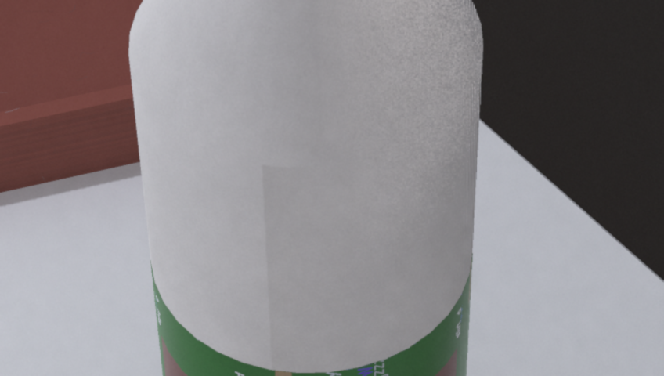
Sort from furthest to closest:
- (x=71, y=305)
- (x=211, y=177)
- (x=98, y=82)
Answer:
(x=98, y=82), (x=71, y=305), (x=211, y=177)

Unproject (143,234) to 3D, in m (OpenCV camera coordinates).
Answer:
(-0.070, 0.017, 0.822)

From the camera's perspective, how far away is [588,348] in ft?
2.57

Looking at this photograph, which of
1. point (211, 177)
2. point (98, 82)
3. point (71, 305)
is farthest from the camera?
point (98, 82)

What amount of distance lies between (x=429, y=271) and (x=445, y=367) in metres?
0.05

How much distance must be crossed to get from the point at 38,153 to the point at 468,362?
181 mm

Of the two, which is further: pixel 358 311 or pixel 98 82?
pixel 98 82

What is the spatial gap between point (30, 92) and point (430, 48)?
1.214 feet

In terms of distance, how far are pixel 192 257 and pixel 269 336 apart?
0.03 metres

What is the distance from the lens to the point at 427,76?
0.53 m

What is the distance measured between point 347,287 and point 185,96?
66mm

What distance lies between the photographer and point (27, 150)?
826 millimetres

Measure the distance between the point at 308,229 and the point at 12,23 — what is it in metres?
0.39

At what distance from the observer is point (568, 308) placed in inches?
31.31

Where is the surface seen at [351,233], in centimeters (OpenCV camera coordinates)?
(0.5, 1.1, 54.1)

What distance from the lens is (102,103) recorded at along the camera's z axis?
0.82 metres

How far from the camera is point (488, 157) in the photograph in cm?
84.7

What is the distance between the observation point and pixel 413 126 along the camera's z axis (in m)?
0.53

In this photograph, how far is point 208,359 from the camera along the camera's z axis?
589 millimetres

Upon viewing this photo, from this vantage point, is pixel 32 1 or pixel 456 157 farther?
pixel 32 1

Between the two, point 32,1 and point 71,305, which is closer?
point 71,305

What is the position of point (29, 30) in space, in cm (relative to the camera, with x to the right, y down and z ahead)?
(-12.2, -6.3, 89.4)

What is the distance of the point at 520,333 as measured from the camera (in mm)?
787
